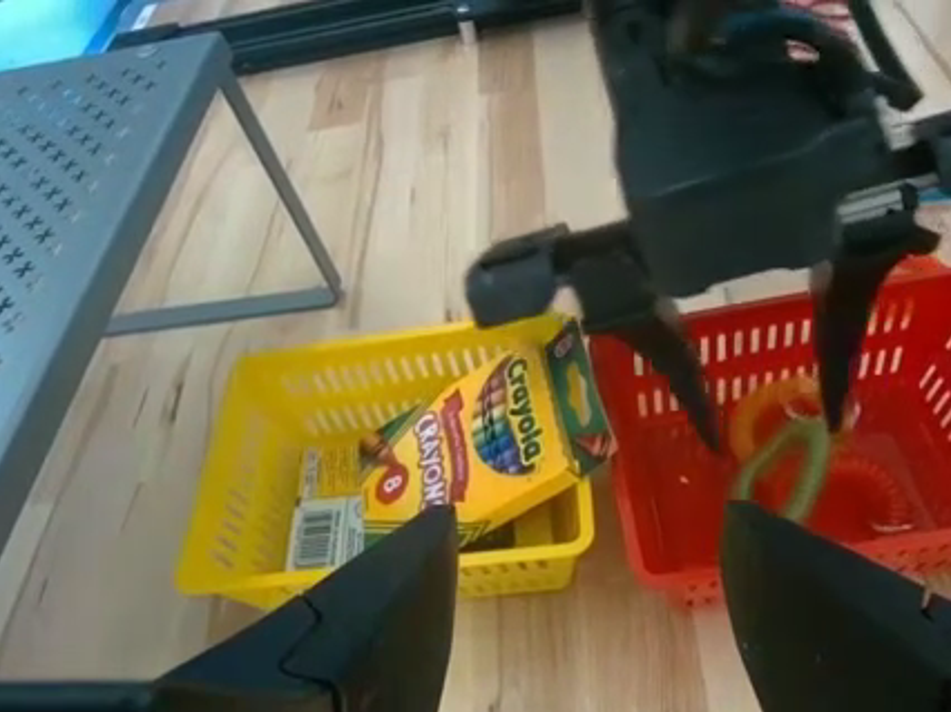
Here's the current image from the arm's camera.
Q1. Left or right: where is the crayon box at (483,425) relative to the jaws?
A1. left

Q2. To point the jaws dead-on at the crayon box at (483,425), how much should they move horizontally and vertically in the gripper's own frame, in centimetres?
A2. left 3; down 5

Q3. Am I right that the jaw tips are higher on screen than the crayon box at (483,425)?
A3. no

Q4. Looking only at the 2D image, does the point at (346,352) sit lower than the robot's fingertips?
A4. no

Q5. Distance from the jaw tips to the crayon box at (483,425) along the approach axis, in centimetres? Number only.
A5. 17

